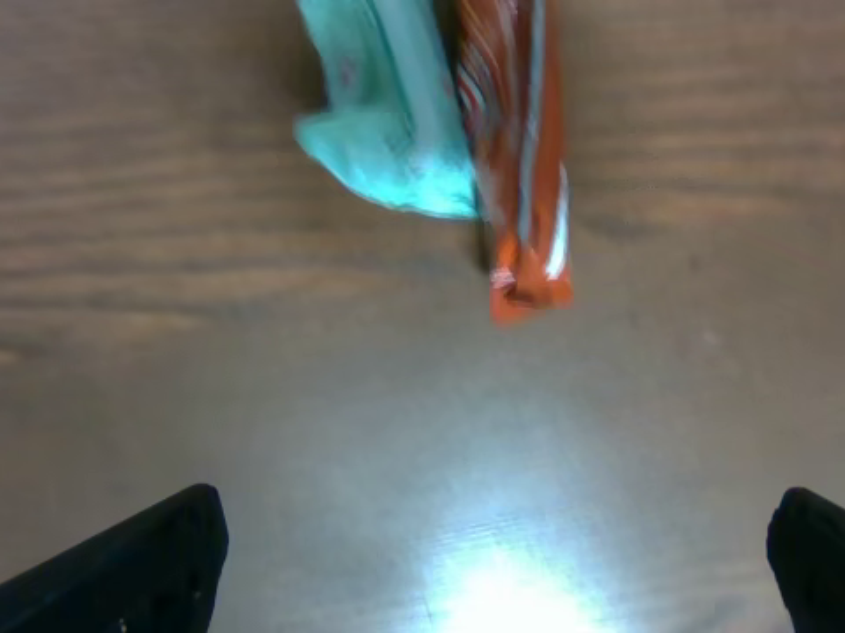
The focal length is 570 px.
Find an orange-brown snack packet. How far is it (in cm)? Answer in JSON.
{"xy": [511, 55], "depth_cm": 21.6}
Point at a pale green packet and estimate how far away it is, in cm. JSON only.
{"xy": [386, 139], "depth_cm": 20.1}
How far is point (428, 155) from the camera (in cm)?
21.1
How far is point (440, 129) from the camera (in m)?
0.207
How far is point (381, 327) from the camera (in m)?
0.245
